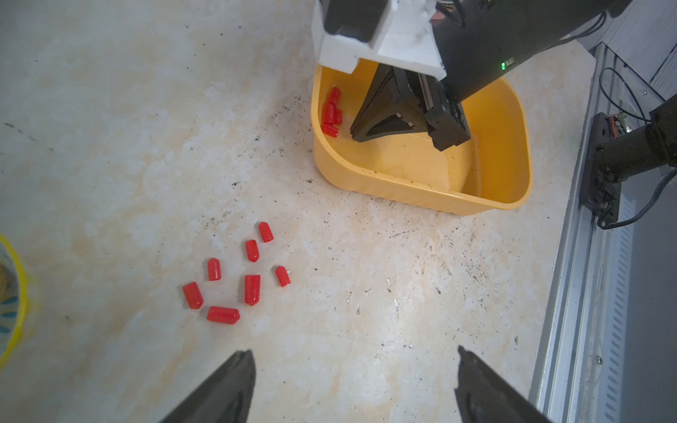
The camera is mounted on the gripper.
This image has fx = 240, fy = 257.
The estimated distance from the surface at (608, 219) to the surface at (574, 255) is 98 mm.
The depth of the surface at (608, 219) is 365 mm.
Out of the surface at (583, 111) and the surface at (574, 255), the one further from the camera is the surface at (583, 111).
Of the surface at (68, 137) and the surface at (248, 54), nearest the camera position is the surface at (68, 137).
The picture puts the surface at (153, 201) at a depth of 202 mm.
In camera coordinates, the surface at (266, 136) has a depth of 244 mm.
